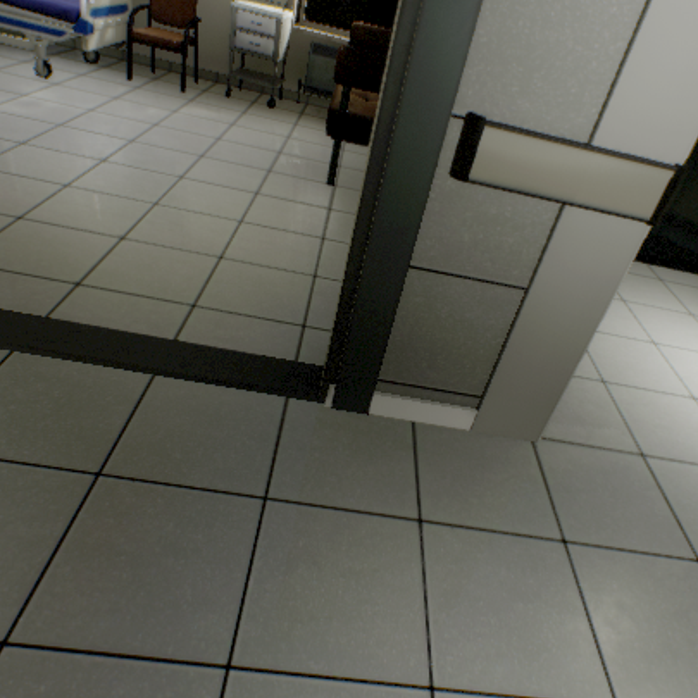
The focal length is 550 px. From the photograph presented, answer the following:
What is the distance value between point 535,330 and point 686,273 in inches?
123

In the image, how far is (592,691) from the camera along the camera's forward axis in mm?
1439

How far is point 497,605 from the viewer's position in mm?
1596

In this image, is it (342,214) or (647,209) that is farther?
(342,214)

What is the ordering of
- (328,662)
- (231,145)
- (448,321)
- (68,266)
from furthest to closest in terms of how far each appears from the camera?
(231,145) > (68,266) > (448,321) > (328,662)

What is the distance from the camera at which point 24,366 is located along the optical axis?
2046 millimetres

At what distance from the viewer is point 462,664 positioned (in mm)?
1444

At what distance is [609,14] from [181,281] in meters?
2.05

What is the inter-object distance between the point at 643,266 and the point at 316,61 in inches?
157

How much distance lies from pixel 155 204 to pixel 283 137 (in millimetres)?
2038

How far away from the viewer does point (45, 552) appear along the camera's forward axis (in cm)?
151

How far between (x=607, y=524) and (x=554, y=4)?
1.66 m

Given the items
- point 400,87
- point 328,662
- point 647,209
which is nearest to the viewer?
point 328,662

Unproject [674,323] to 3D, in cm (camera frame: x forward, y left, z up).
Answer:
(339, -209, 17)

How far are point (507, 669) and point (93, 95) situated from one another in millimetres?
5222

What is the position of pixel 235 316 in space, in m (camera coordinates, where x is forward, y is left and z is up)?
(2.54, 0.51, 0.15)

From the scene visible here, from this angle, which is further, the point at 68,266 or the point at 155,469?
the point at 68,266

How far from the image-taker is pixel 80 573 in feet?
4.85

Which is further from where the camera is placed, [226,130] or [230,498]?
[226,130]

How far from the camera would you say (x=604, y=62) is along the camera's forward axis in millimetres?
1433

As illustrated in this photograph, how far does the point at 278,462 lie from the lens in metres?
1.89

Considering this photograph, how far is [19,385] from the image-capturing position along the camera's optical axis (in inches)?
77.5

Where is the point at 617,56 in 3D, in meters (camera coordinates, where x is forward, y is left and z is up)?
(1.42, -0.73, 0.79)
